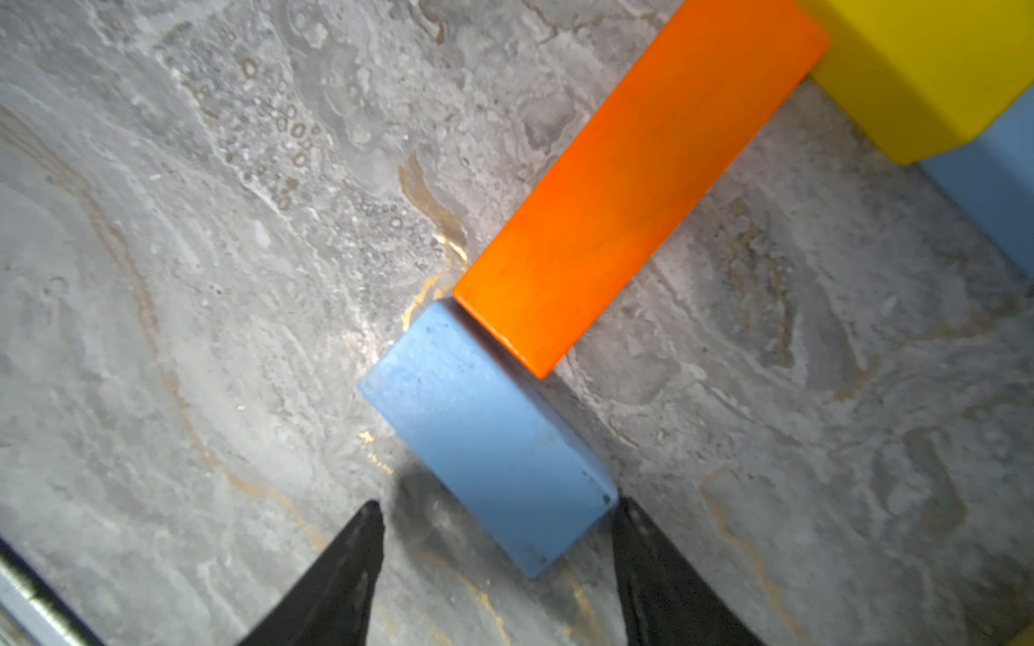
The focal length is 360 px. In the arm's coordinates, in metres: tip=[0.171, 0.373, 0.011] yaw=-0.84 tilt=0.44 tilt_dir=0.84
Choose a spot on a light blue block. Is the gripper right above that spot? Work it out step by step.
Light blue block: pixel (447, 386)
Where the gripper would land: (505, 523)
Gap right in the image: about -0.013 m
Gap up in the image: about 0.036 m
Image right, in the arm's axes = (cos(yaw), sin(yaw)) = (cos(-0.84), sin(-0.84)) = (0.667, -0.745)
Image up, in the arm's axes = (-sin(yaw), cos(yaw)) = (0.745, 0.667)
Move = gap right * image right + gap up * image up = -0.013 * (0.667, -0.745) + 0.036 * (0.745, 0.667) = (0.018, 0.034) m
Target = tip + move = (0.171, 0.373) + (0.018, 0.034) = (0.189, 0.407) m
Distance to move = sqrt(0.018^2 + 0.034^2) = 0.038 m
Lined up (within 0.02 m)? 0.038 >= 0.02, so no
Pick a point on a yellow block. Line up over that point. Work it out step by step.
Yellow block: pixel (924, 68)
Where the gripper would land: (505, 523)
Gap right in the image: about 0.083 m
Gap up in the image: about 0.097 m
Image right, in the arm's axes = (cos(yaw), sin(yaw)) = (cos(-0.84), sin(-0.84)) = (0.667, -0.745)
Image up, in the arm's axes = (-sin(yaw), cos(yaw)) = (0.745, 0.667)
Move = gap right * image right + gap up * image up = 0.083 * (0.667, -0.745) + 0.097 * (0.745, 0.667) = (0.128, 0.003) m
Target = tip + move = (0.171, 0.373) + (0.128, 0.003) = (0.299, 0.376) m
Distance to move = sqrt(0.128^2 + 0.003^2) = 0.128 m
Already lined up (within 0.02 m)? 0.128 >= 0.02, so no
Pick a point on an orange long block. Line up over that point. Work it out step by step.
Orange long block: pixel (730, 55)
Where the gripper would land: (505, 523)
Gap right in the image: about 0.047 m
Gap up in the image: about 0.102 m
Image right, in the arm's axes = (cos(yaw), sin(yaw)) = (cos(-0.84), sin(-0.84)) = (0.667, -0.745)
Image up, in the arm's axes = (-sin(yaw), cos(yaw)) = (0.745, 0.667)
Move = gap right * image right + gap up * image up = 0.047 * (0.667, -0.745) + 0.102 * (0.745, 0.667) = (0.107, 0.033) m
Target = tip + move = (0.171, 0.373) + (0.107, 0.033) = (0.278, 0.406) m
Distance to move = sqrt(0.107^2 + 0.033^2) = 0.112 m
Already lined up (within 0.02 m)? 0.112 >= 0.02, so no
